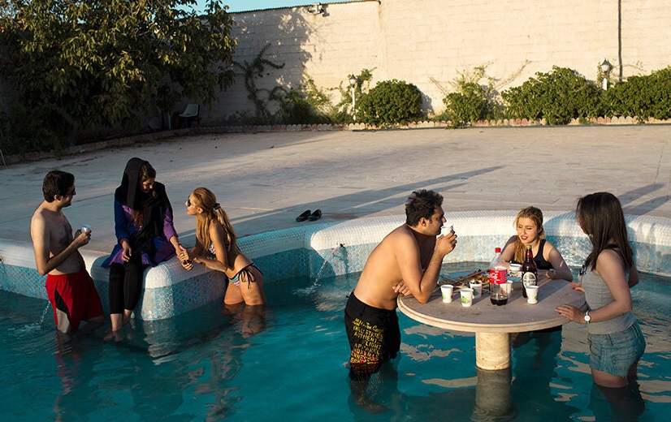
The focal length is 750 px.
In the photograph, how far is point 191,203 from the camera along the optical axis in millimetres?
6051

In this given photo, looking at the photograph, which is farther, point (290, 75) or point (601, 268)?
point (290, 75)

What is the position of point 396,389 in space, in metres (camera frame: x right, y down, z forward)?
(0.39, 1.16, 4.89)

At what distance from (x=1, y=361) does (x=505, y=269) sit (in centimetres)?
386

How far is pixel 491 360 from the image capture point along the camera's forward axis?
4.63 metres

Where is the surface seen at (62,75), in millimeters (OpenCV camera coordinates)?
(-6132, -3061, 16906)

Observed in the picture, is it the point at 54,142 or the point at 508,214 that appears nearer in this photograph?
the point at 508,214

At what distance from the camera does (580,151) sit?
13.2m

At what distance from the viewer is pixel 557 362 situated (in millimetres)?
5207

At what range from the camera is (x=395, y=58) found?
811 inches

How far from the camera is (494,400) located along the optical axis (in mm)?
4602

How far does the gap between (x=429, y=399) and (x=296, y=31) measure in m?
18.3

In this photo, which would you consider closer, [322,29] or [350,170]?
[350,170]

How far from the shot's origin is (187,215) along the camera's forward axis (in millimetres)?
9078

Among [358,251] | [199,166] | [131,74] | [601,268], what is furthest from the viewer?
[131,74]

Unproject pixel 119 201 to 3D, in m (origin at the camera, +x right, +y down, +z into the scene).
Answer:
(-1.77, -0.08, 6.16)

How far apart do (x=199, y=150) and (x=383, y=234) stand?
35.0 feet

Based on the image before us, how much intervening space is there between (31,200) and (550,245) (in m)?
8.44

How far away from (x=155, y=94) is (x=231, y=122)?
4.47m

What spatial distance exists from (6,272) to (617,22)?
1537 centimetres

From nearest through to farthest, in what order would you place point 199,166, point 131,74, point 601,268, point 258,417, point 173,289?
point 601,268
point 258,417
point 173,289
point 199,166
point 131,74

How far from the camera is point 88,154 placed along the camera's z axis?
17.9 meters

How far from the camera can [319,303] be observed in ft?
22.4
